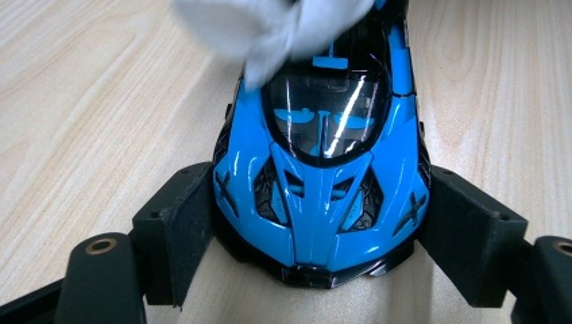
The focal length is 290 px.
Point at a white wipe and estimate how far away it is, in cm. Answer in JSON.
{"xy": [261, 31], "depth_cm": 8.7}
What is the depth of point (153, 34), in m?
0.15
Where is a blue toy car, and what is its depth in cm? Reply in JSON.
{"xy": [323, 173], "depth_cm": 7.9}
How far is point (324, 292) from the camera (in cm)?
9.4
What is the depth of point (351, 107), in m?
0.09
